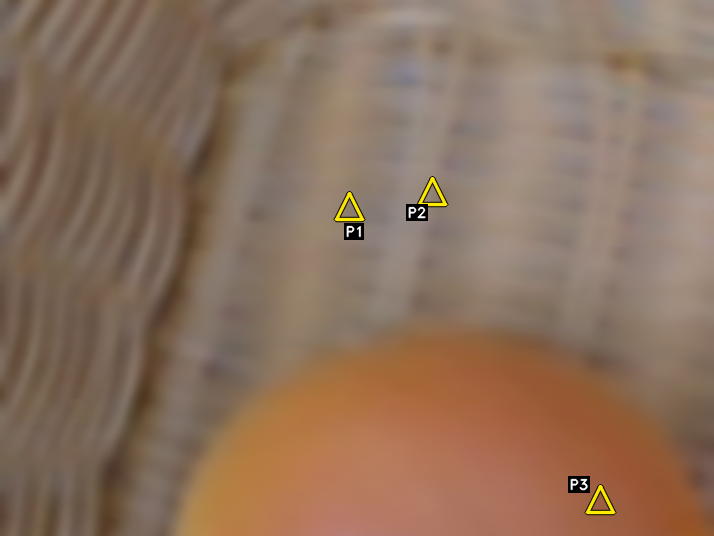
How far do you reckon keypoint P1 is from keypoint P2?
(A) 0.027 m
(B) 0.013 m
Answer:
(B) 0.013 m
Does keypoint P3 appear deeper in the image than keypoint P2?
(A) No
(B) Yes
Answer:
(A) No
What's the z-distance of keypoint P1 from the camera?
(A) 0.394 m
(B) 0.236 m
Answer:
(B) 0.236 m
